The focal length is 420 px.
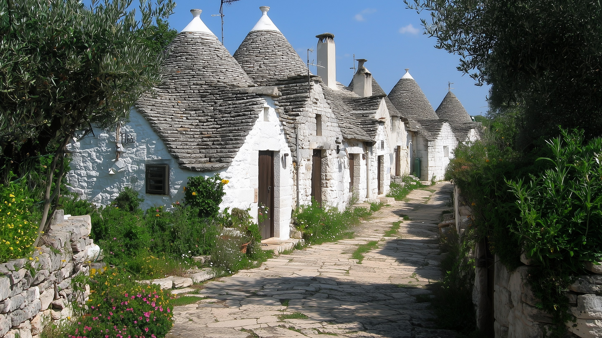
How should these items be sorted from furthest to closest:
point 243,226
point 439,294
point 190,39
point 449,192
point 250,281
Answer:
point 449,192, point 190,39, point 243,226, point 250,281, point 439,294

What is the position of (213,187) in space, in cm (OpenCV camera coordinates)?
(-166, 35, 811)

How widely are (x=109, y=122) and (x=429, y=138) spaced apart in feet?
77.2

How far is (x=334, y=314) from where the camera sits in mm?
5211

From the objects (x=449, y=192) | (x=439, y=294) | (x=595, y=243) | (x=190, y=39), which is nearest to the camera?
(x=595, y=243)

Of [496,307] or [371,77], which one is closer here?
[496,307]

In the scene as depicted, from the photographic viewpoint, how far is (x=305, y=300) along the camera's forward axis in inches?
228

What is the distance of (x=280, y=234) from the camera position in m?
9.95

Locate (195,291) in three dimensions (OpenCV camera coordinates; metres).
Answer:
(-1.52, 1.77, 6.12)

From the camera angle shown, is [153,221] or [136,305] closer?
[136,305]

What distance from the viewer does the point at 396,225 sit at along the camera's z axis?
1261cm

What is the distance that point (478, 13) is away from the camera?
16.5ft

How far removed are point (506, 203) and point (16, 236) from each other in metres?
4.03

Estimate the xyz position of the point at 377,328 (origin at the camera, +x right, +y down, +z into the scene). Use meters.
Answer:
(0.84, 1.76, 4.69)

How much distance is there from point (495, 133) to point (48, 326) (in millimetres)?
14095

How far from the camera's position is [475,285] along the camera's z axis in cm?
470

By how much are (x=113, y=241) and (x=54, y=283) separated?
8.74ft

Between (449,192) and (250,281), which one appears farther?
(449,192)

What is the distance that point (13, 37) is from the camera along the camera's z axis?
3.56m

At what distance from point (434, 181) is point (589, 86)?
22290mm

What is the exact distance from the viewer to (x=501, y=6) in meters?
4.69

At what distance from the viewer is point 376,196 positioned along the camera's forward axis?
17438 millimetres

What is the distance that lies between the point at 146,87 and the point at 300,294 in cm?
349
